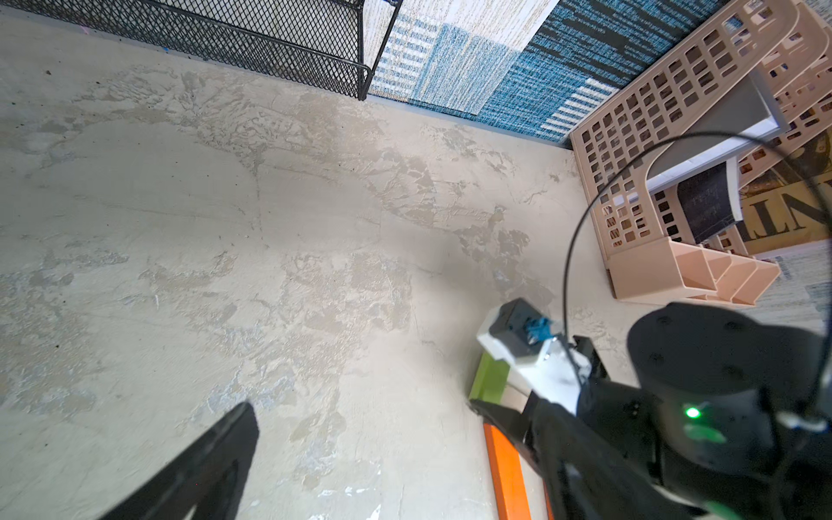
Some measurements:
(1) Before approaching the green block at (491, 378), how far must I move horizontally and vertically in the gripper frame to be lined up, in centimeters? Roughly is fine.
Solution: 9 cm right and 17 cm down
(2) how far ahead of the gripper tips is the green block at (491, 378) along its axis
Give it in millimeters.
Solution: 160 mm
